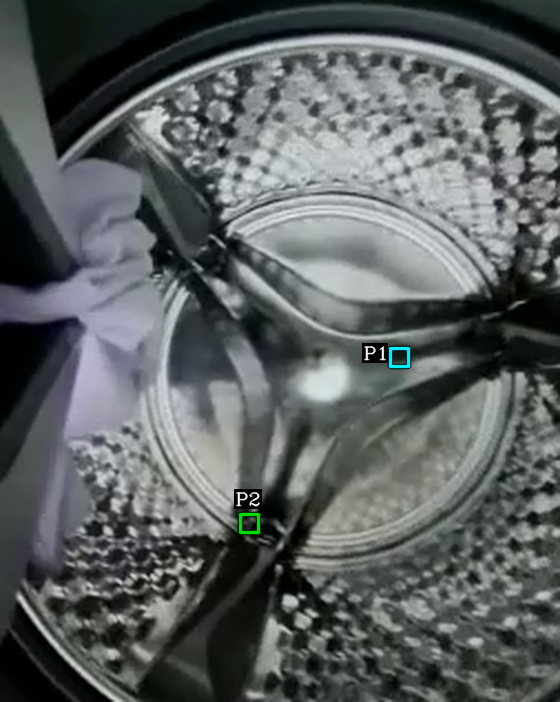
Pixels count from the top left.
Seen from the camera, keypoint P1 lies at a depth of 19 in.
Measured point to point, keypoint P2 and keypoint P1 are 12 in apart.
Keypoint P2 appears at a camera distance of 18 in.
